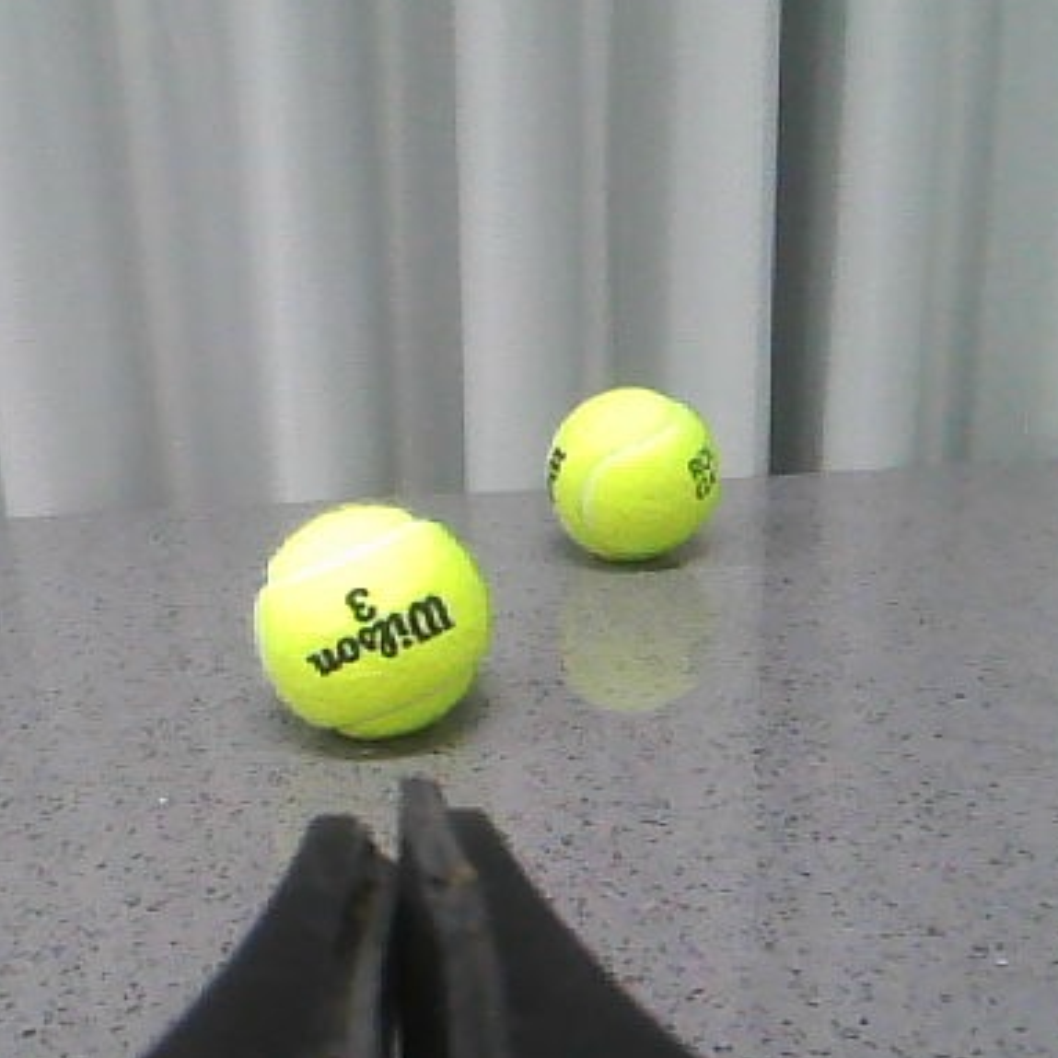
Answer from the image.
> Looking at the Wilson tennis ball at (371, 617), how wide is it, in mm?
66 mm
